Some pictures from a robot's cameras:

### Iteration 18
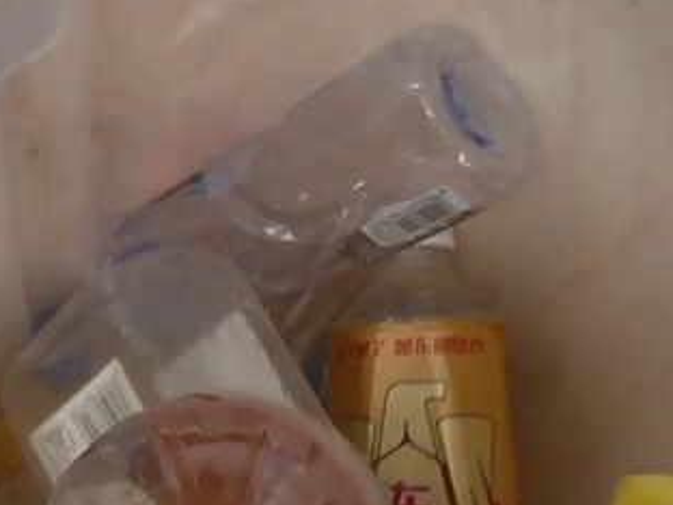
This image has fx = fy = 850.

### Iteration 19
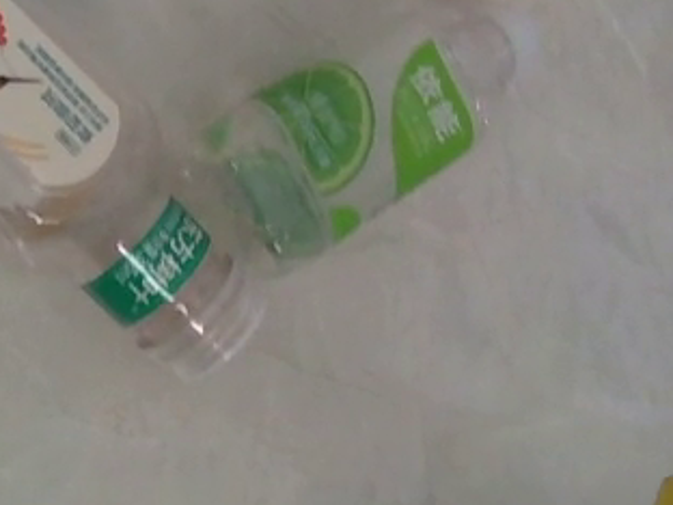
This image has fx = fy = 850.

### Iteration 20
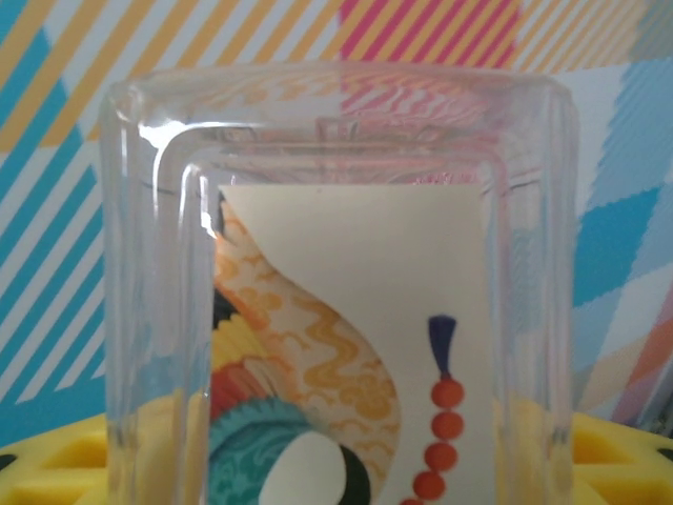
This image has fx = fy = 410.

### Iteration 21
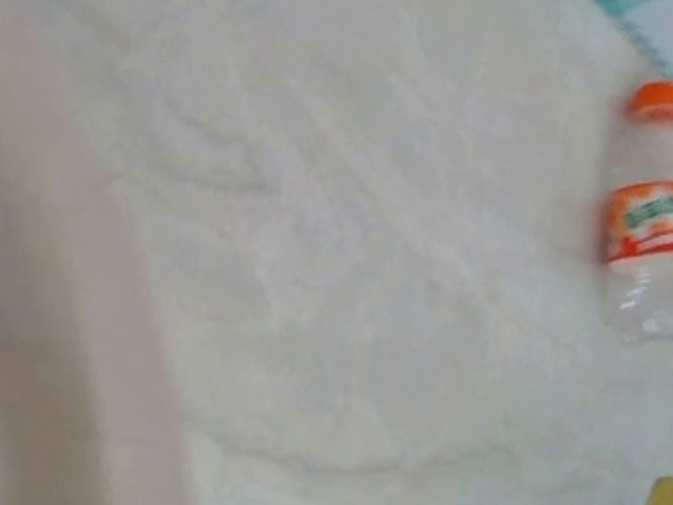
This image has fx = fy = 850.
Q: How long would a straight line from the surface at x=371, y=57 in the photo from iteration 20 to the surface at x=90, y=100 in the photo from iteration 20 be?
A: 4in
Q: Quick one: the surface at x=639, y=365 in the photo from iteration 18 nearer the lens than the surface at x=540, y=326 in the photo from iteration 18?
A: Yes
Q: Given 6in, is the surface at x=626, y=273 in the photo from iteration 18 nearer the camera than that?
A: No
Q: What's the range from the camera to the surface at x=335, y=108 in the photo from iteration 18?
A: 10in
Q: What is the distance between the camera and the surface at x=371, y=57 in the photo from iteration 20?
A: 6in
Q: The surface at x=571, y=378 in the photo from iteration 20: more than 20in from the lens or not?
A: No
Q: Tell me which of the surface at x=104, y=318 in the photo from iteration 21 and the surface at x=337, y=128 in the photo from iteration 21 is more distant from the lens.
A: The surface at x=337, y=128 in the photo from iteration 21
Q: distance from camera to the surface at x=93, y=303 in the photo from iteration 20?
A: 6in
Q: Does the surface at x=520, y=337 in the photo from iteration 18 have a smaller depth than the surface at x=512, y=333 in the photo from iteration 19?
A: Yes
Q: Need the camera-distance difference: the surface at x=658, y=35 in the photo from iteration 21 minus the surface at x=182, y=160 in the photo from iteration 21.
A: 7in
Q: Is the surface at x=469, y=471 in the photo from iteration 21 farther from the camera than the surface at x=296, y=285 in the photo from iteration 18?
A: Yes
